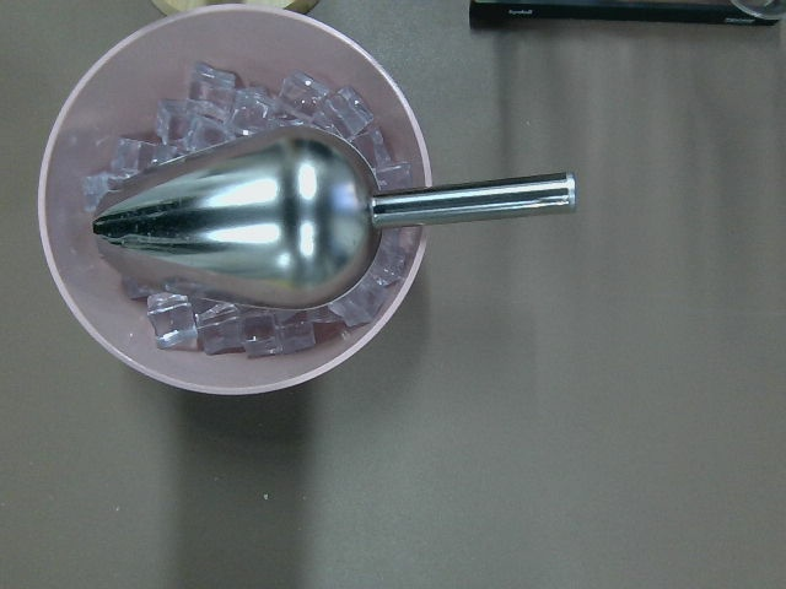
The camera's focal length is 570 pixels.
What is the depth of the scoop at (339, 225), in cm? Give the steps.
True size: about 7.8 cm
Edge pixels: (312, 129), (356, 282)
Apparent size = sqrt((356 - 312)^2 + (282 - 129)^2) = 159 px
Depth = focal length * true size / apparent size = 570 * 7.8 / 159 = 28.0 cm
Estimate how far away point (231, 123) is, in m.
0.326
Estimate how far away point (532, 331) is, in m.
0.379
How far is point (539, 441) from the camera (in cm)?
37.6
